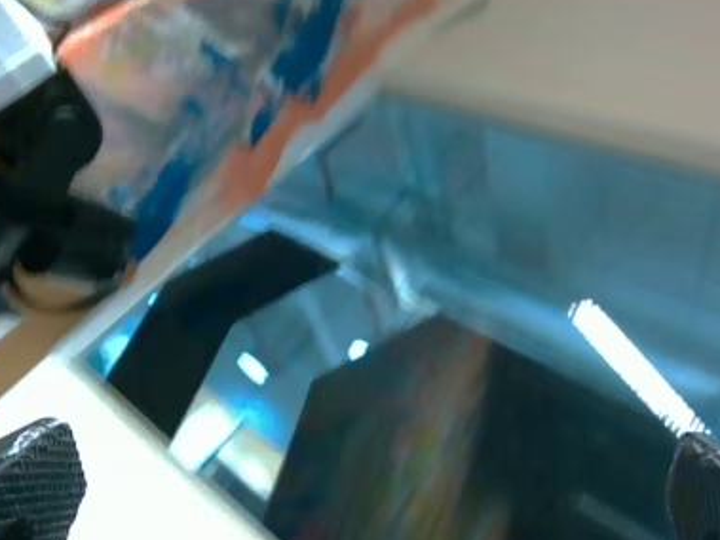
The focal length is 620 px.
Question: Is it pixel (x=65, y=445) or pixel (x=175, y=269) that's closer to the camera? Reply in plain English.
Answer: That would be pixel (x=65, y=445).

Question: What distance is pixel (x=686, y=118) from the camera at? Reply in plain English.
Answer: Approximately 1197 mm.

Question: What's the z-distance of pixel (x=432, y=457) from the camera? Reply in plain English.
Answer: I'd say 1112 mm.

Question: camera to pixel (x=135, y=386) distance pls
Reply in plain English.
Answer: It's roughly 1107 mm from the lens.

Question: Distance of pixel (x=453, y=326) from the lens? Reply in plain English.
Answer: About 1298 mm from the camera.

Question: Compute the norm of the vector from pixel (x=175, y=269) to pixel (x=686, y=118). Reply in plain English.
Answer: Roughly 1082 mm in a straight line.

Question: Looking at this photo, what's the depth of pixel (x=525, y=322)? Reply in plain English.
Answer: The depth is 2432 mm.

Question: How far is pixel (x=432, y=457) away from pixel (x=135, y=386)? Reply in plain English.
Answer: ~544 mm

